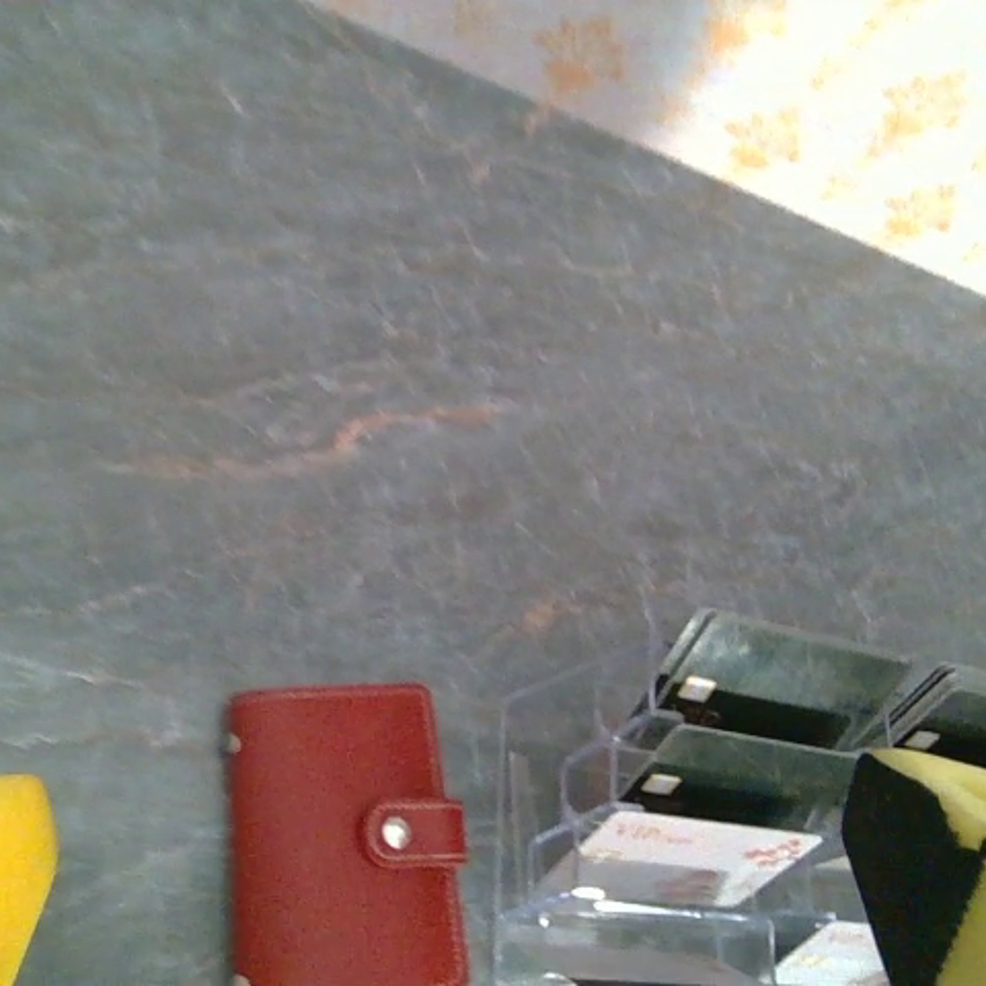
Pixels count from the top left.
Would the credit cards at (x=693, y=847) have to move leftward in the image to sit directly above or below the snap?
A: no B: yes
B
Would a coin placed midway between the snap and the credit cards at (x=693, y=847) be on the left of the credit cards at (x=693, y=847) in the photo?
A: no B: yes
B
